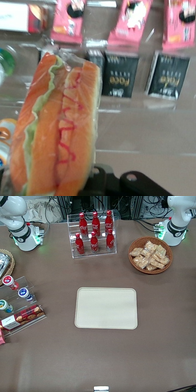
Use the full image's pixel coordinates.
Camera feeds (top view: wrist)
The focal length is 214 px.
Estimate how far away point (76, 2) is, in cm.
36.3
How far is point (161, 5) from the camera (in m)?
0.418
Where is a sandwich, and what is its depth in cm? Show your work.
Pixel: (58, 123)
Edge pixels: (15, 130), (96, 138)
Apparent size = sqrt((96 - 15)^2 + (138 - 130)^2) = 81 px
Actual size ≈ 4.5 cm
Depth = focal length * actual size / apparent size = 214 * 4.5 / 81 = 11.9 cm
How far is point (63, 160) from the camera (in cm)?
10.2
